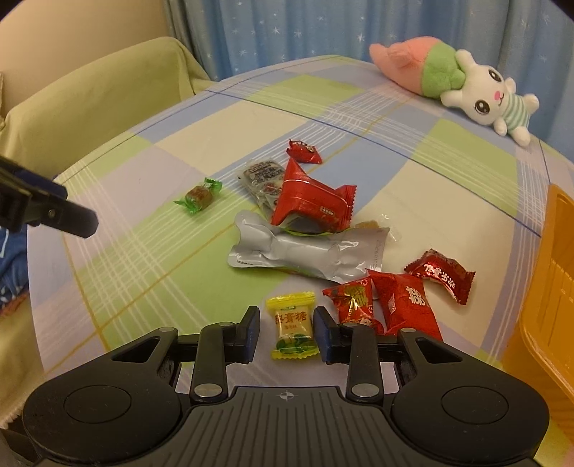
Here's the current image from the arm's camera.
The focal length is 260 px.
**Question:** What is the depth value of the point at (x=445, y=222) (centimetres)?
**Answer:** Roughly 21 cm.

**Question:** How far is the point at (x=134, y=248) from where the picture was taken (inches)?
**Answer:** Roughly 8 in.

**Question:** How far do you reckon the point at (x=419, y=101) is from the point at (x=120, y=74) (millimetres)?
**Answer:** Roughly 1126 mm.

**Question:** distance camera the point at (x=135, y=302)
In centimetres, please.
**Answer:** Roughly 17 cm.

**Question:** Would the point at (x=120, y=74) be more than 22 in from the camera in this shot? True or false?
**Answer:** True.

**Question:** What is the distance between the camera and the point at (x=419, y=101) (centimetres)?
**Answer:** Roughly 39 cm.

